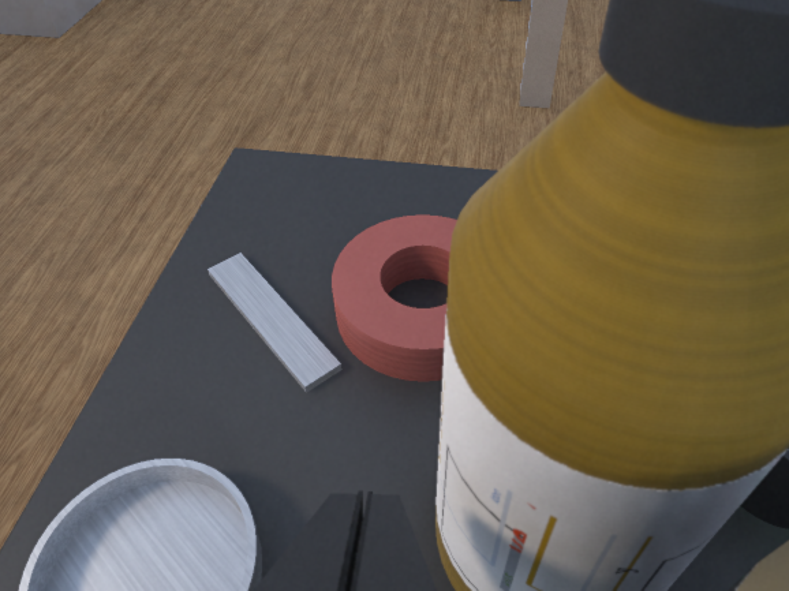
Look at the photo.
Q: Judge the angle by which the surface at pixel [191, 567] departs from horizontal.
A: 0 degrees
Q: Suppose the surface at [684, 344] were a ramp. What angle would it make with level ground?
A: 58 degrees
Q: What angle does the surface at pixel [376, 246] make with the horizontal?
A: 0 degrees
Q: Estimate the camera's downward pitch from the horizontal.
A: 49 degrees
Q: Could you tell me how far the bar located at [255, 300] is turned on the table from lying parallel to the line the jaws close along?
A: 49 degrees
